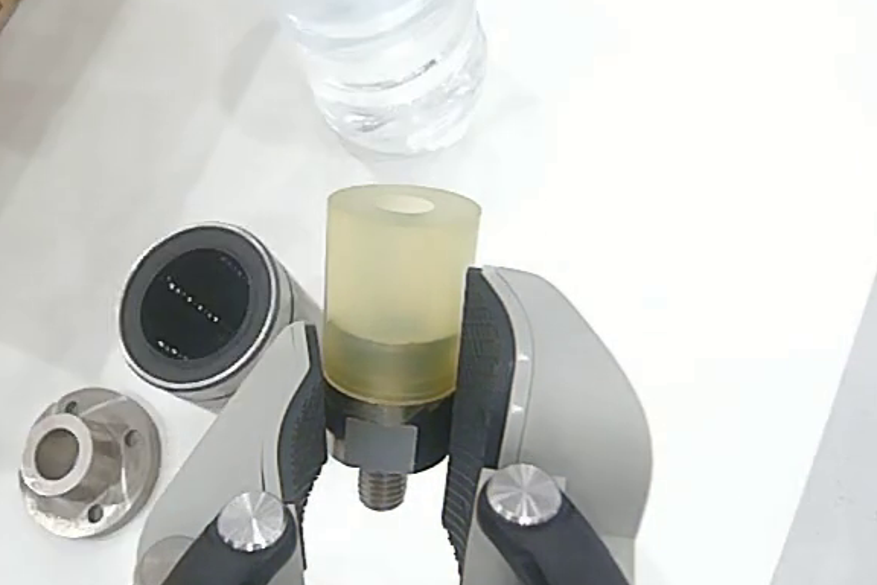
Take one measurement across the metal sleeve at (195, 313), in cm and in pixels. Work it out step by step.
Physical size: about 5.0 cm
Opposite edges: (144, 380), (254, 238)
Size in the image = sqrt((254 - 144)^2 + (380 - 238)^2) = 180 px
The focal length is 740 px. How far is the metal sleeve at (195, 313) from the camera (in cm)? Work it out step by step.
Depth = focal length * physical size / size in the image = 740 * 5.0 / 180 = 20.6 cm
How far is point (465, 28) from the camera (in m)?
0.246
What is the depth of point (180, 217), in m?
0.305
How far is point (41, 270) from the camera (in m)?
0.312
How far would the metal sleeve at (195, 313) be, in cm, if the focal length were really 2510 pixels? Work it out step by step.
Depth = focal length * physical size / size in the image = 2510 * 5.0 / 180 = 69.7 cm
